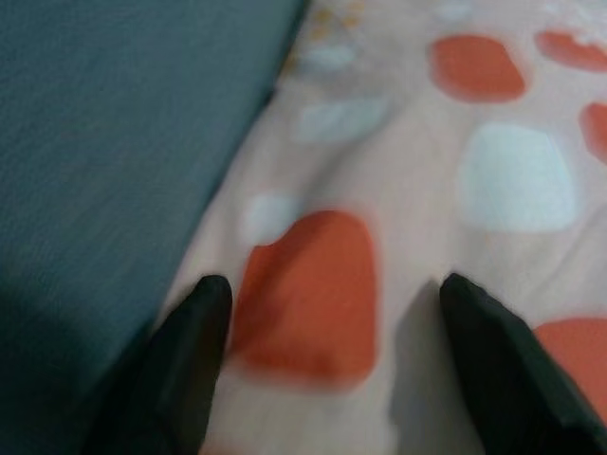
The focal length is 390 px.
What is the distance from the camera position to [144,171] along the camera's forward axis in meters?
0.10

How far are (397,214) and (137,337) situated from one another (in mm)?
82

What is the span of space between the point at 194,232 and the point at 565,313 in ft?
0.37

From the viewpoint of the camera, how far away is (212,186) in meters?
0.14

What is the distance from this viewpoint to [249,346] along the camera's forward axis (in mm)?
100

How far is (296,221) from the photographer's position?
0.12 metres

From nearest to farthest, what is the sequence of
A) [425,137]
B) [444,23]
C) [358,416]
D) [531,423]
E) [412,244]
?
[531,423]
[358,416]
[412,244]
[425,137]
[444,23]

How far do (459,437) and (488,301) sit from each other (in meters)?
0.03

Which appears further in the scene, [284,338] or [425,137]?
[425,137]

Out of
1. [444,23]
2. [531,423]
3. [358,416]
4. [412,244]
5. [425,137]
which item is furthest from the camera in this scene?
[444,23]

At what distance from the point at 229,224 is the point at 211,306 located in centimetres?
4.8

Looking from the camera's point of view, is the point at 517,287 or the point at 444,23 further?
the point at 444,23

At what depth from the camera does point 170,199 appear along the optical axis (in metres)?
0.11

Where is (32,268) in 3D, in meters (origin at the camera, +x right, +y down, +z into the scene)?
(-0.054, 0.008, 0.075)

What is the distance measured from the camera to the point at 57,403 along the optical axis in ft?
0.27

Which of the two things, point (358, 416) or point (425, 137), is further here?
point (425, 137)

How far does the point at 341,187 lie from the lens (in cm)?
12.7

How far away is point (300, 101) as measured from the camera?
17.7 centimetres

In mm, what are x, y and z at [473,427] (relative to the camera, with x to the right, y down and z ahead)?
(38, 45, 87)

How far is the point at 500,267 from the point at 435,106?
0.07m

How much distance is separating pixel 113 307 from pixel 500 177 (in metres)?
0.12

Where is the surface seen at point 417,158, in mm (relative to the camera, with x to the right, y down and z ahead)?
(38, -23, 130)

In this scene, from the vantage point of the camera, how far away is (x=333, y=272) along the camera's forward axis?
0.356ft
